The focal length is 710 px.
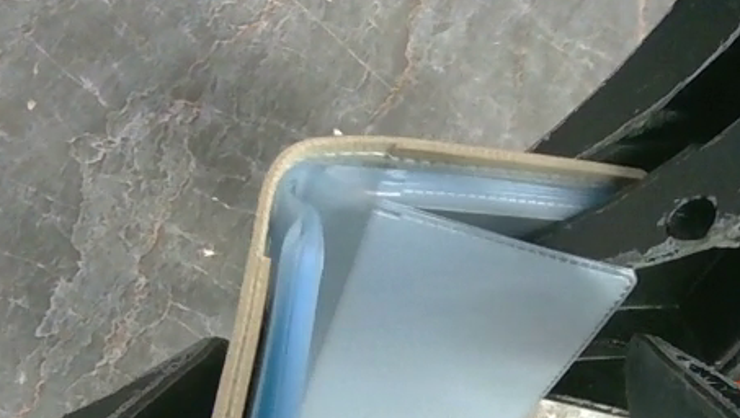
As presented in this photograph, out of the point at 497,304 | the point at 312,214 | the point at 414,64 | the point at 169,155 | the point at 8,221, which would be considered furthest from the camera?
the point at 414,64

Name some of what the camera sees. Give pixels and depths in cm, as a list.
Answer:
- taupe card holder (254, 312): 10.7 cm
- pale blue-grey credit card (453, 345): 14.8 cm

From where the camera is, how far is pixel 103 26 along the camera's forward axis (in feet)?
0.87

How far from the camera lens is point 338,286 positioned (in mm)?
139

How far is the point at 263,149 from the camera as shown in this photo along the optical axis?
0.28m

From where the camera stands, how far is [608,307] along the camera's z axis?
0.14 meters

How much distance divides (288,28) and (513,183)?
0.18m

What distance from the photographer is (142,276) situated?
10.02 inches

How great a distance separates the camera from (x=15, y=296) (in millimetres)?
238

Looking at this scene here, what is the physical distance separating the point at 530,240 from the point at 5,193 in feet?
0.60

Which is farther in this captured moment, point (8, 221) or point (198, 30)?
point (198, 30)

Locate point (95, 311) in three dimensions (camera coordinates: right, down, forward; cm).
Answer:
(-9.2, 3.5, 24.6)

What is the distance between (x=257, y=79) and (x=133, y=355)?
114mm

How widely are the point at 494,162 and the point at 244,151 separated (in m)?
0.16

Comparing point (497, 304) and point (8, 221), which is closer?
point (497, 304)

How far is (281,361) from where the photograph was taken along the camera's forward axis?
10.2cm

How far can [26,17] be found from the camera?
25.6 centimetres

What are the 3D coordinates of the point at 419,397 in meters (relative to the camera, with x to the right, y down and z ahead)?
(0.011, 0.044, 0.160)
